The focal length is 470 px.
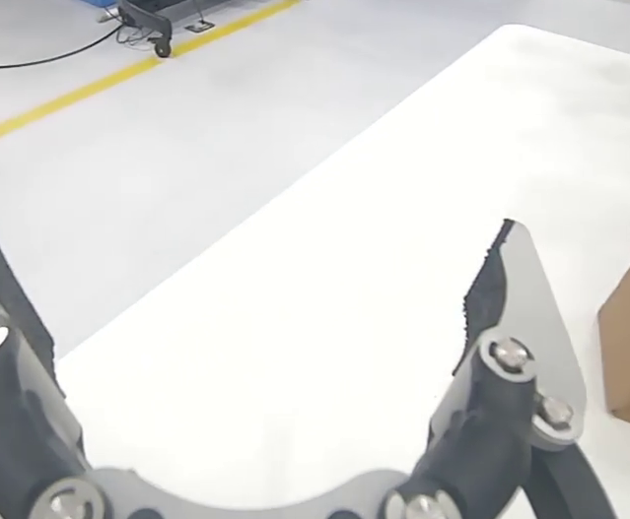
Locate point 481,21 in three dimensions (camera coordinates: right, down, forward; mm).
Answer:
(799, -1130, 2217)

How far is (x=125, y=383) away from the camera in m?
0.287

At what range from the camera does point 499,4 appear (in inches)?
93.29

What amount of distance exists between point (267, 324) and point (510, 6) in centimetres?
262.4

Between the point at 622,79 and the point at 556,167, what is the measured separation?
0.239m

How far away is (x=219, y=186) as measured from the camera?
136.5cm

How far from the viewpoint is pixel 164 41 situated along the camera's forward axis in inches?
74.52

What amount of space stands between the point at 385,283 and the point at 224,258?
0.124m

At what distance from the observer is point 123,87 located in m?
1.771

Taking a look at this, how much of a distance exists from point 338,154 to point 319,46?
1759 mm

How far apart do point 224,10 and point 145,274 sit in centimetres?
181.8

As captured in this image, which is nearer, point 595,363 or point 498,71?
point 595,363

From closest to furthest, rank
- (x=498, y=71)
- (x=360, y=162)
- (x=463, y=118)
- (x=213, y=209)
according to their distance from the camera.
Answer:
(x=360, y=162), (x=463, y=118), (x=498, y=71), (x=213, y=209)

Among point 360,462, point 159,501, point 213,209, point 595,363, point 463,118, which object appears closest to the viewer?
point 159,501

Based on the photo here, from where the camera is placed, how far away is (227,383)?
0.295 meters

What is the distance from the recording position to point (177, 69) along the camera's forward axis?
73.90 inches

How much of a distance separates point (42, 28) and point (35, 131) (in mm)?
1104

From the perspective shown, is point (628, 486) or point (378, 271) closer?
point (628, 486)

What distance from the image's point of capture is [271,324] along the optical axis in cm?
33.0

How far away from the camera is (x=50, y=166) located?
4.626ft

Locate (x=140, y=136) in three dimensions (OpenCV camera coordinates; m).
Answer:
(-0.598, -0.420, 1.533)

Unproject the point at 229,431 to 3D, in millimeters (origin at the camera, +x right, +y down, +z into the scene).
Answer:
(-49, 97, 274)
